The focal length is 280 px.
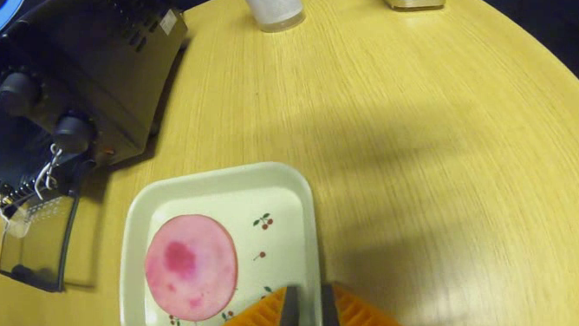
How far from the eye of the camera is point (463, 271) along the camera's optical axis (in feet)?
0.411

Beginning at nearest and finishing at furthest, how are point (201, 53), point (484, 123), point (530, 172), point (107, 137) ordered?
1. point (530, 172)
2. point (484, 123)
3. point (107, 137)
4. point (201, 53)

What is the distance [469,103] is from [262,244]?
187mm

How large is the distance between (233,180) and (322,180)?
6.1cm

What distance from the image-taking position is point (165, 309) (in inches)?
6.50

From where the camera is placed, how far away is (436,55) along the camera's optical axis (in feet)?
0.695

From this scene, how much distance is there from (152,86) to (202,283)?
21.7cm

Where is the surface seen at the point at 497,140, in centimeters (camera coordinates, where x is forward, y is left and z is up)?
(15.5, -14.1, 2.0)

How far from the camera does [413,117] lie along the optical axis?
18.6cm

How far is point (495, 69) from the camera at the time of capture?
7.27 inches

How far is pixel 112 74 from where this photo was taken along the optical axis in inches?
7.67

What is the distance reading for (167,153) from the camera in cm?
25.1

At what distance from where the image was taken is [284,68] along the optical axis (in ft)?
0.850

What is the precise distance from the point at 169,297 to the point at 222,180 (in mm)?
106

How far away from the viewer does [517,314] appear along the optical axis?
0.321ft

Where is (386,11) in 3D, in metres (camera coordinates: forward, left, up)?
(0.271, -0.107, 0.204)

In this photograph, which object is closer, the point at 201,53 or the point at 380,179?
the point at 380,179

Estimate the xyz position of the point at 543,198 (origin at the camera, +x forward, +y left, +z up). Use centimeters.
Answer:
(12.5, -16.0, -2.3)

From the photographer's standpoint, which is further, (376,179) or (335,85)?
(335,85)

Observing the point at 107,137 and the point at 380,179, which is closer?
the point at 380,179

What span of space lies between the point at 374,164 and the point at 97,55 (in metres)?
0.236

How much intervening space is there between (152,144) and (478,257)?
29.5 cm

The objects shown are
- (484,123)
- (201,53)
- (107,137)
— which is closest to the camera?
(484,123)
